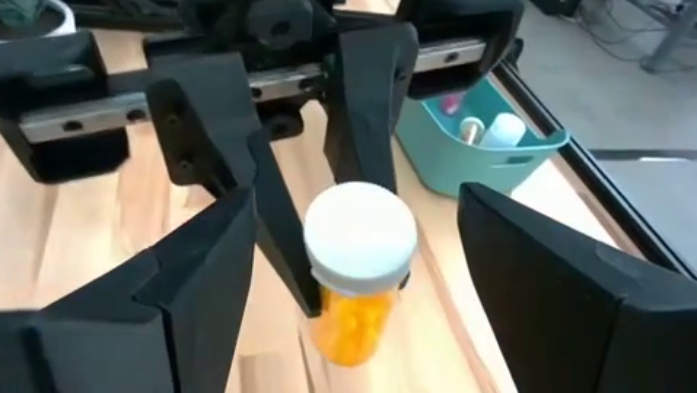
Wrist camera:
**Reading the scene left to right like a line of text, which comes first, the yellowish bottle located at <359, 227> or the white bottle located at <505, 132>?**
The yellowish bottle.

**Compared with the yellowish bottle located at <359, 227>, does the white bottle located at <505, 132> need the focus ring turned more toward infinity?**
Yes.

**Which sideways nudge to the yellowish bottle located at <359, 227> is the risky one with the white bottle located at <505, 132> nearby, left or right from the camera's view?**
Right.

